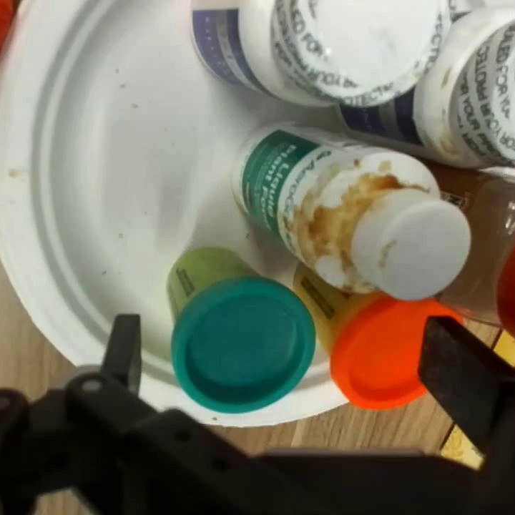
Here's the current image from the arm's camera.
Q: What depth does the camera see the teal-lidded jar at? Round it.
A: 18 cm
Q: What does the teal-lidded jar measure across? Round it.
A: 5 cm
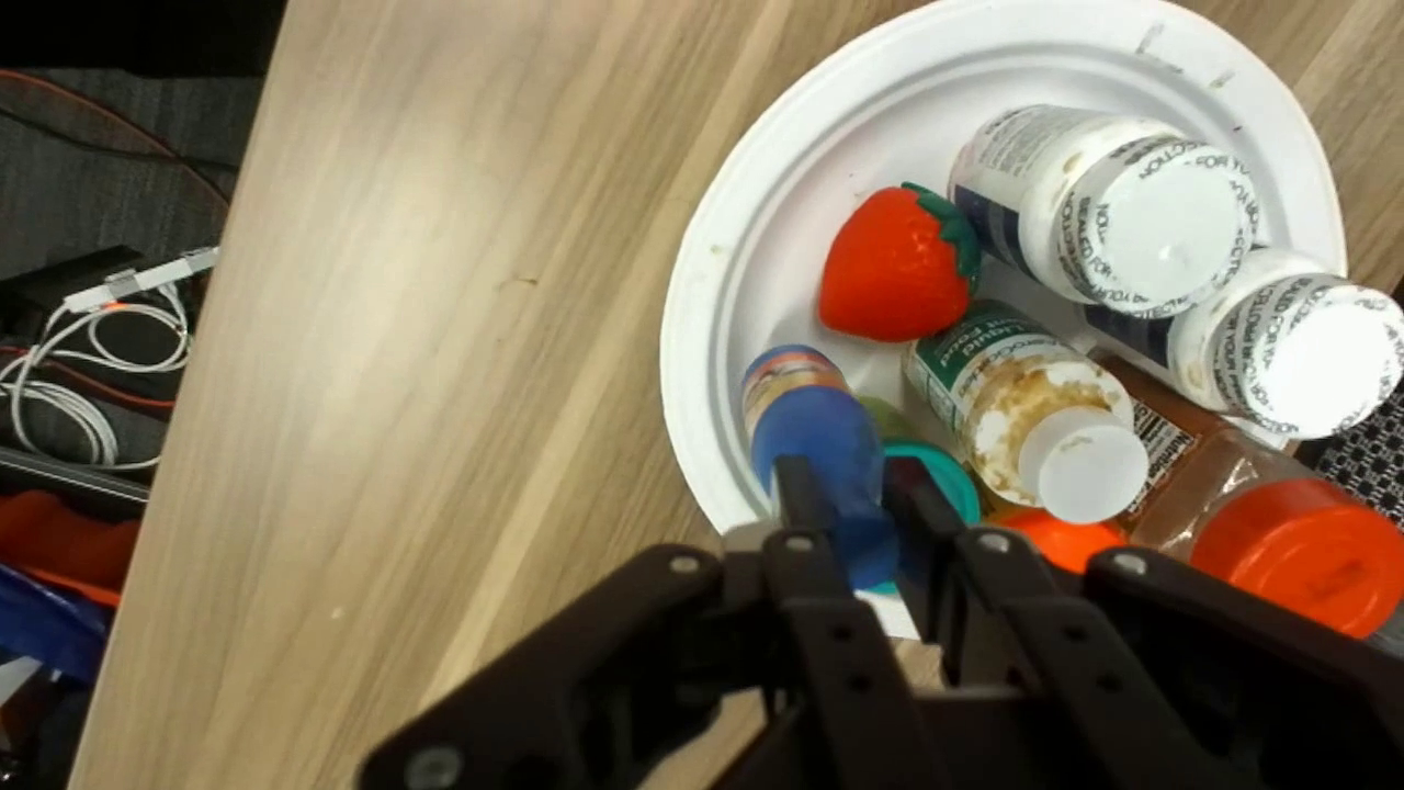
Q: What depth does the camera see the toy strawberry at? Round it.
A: 22 cm
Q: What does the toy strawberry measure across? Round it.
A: 4 cm
